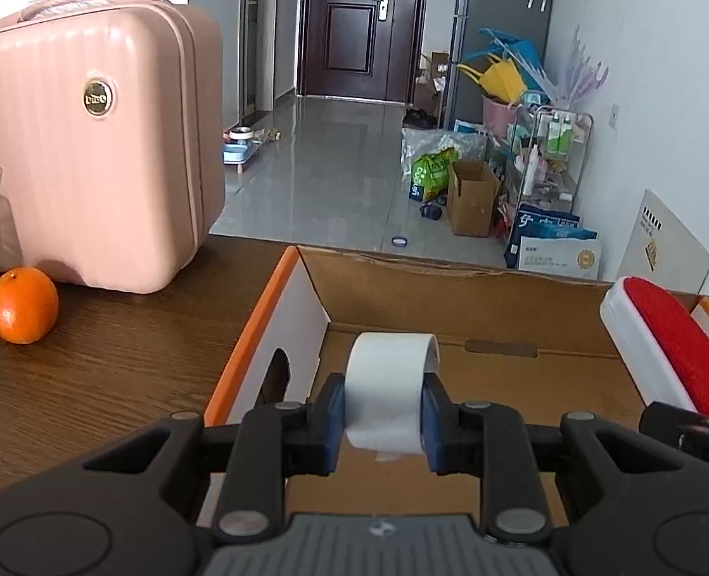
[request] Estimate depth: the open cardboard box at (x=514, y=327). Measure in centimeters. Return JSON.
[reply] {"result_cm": 34.7}
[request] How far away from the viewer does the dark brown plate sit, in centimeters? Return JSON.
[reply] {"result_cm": null}
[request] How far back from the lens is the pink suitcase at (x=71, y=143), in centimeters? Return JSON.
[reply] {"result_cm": 29.6}
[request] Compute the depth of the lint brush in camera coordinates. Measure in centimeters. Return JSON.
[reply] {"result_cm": 18.1}
